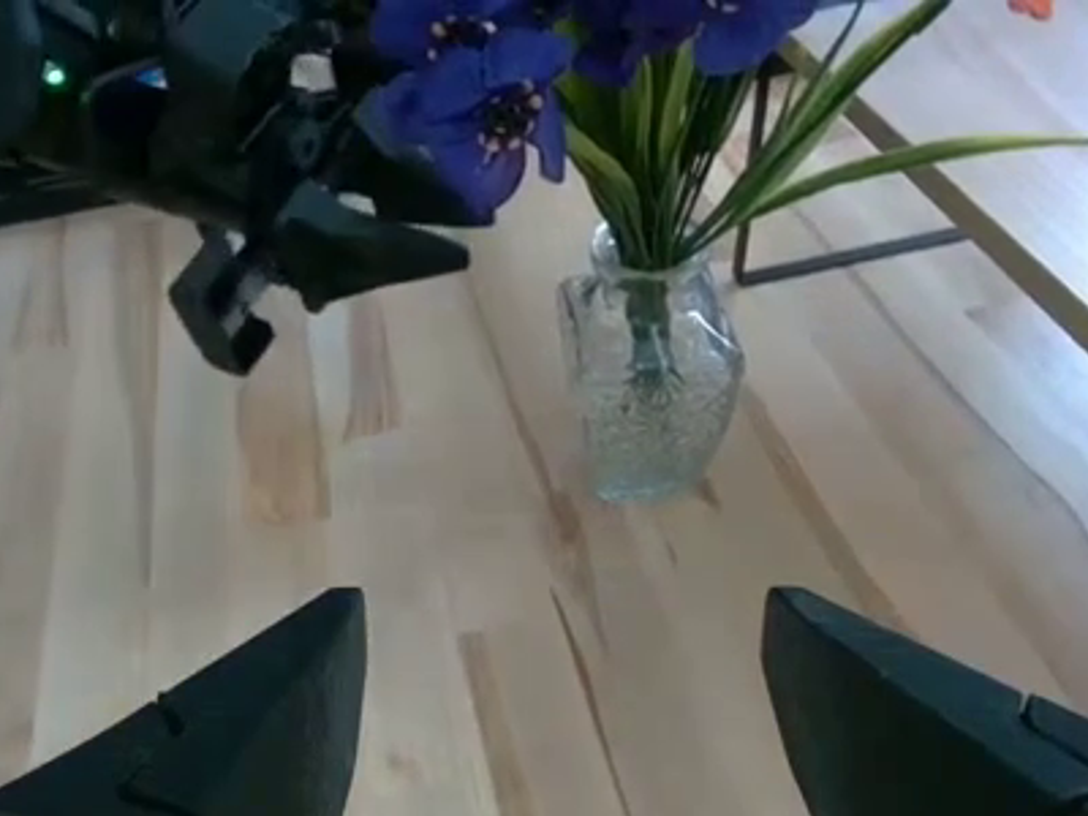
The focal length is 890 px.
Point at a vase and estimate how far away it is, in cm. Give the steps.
Location: (648, 335)
Endpoints: (568, 373), (737, 342)
Size in pixels = √((737 − 568)² + (373 − 342)²) = 172 px
Physical size ≈ 6.7 cm
Distance from the camera = focal length × physical size ÷ size in pixels = 890 × 6.7 ÷ 172 = 34.7 cm
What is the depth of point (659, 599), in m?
0.375
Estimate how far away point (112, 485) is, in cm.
44.3
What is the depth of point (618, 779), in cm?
32.6
